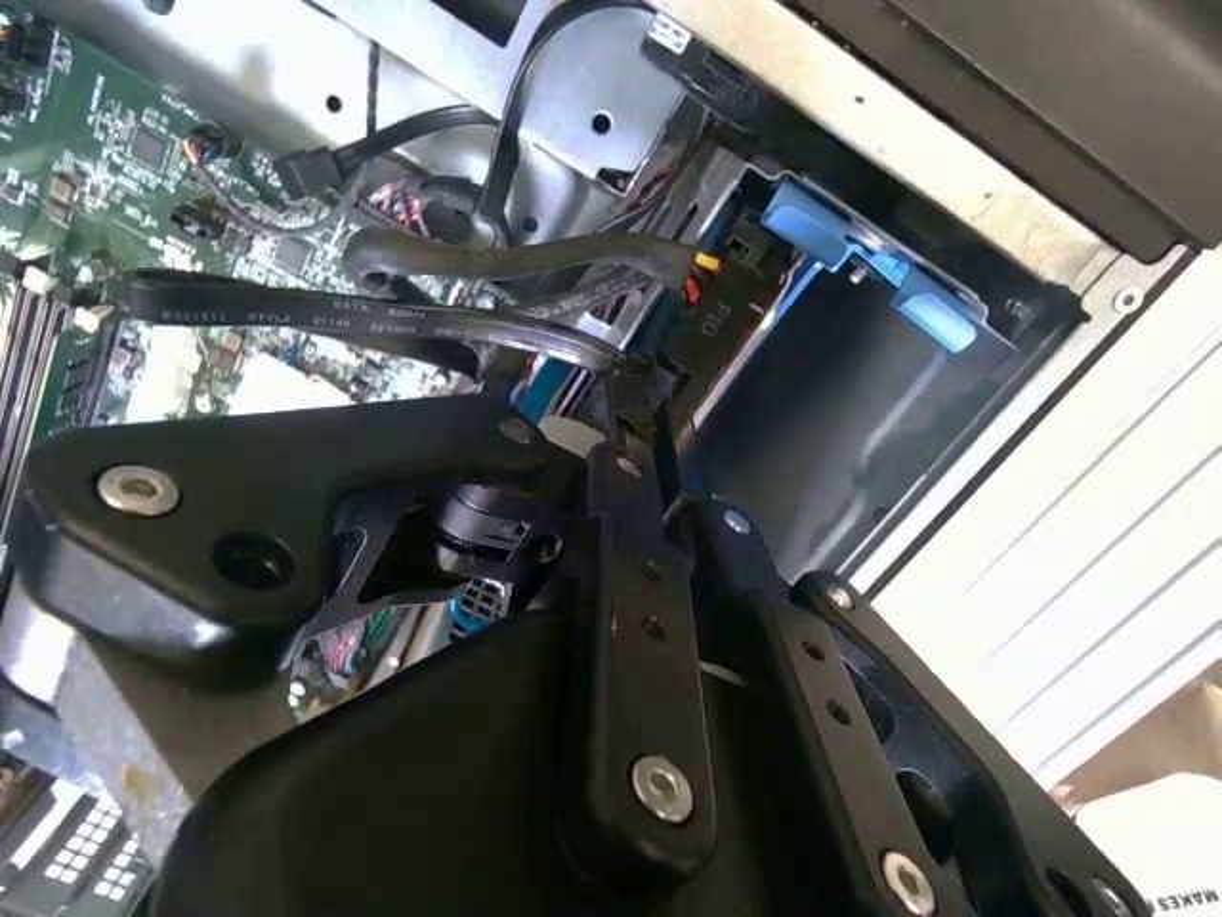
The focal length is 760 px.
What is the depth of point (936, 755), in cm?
9.3
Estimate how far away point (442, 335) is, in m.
0.145
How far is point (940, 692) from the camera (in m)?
0.101
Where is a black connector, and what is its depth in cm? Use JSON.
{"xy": [308, 172], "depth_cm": 24.5}
